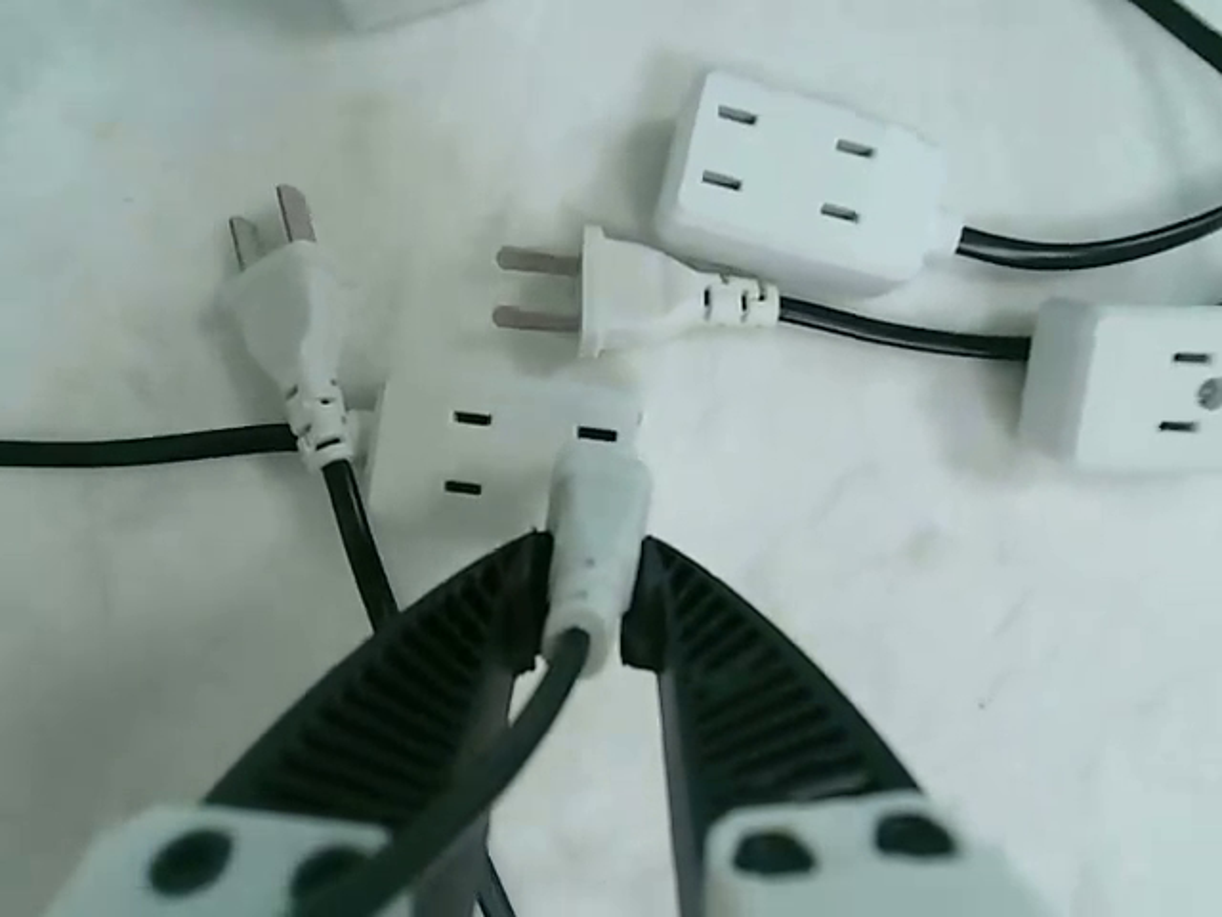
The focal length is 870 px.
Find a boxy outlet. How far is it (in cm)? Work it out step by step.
Pixel: (1125, 383)
Opposite edges: (1118, 472), (1125, 306)
Apparent size = sqrt((1125 - 1118)^2 + (472 - 306)^2) = 166 px
True size ≈ 3.0 cm
Distance from the camera = focal length * true size / apparent size = 870 * 3.0 / 166 = 15.7 cm
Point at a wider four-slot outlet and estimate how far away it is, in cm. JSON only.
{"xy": [802, 170], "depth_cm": 16.1}
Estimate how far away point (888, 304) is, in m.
0.18
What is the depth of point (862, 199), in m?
0.16
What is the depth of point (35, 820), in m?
0.17
